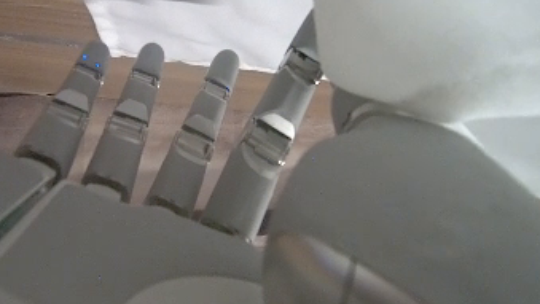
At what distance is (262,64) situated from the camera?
31.3 centimetres

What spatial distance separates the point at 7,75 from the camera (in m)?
0.363

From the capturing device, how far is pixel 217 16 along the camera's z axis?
8.34 inches

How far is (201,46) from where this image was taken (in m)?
0.265

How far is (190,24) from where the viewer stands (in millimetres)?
222

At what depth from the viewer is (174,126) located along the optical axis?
52.7 cm

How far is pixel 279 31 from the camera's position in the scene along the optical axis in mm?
238

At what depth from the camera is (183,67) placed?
321 mm

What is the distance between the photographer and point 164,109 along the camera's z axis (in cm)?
52.6
